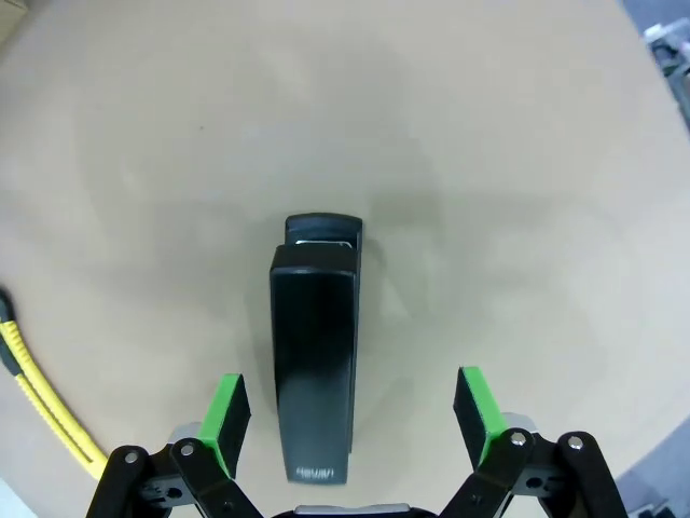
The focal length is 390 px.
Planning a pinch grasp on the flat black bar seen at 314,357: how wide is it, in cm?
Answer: 2.7 cm
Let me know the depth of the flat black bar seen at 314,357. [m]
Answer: 0.125 m
